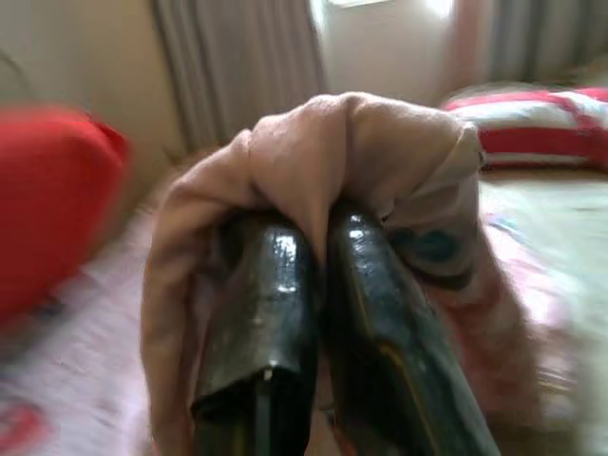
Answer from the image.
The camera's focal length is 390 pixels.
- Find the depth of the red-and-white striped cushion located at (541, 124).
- 35.0 inches
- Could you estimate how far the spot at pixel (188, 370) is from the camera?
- 3.8 inches
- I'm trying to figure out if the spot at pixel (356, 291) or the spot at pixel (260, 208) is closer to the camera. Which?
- The spot at pixel (356, 291)
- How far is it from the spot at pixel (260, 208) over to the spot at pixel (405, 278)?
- 1.3 inches
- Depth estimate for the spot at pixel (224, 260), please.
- 3.6 inches
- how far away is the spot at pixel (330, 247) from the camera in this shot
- 2.9 inches
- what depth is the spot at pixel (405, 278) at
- 2.5 inches
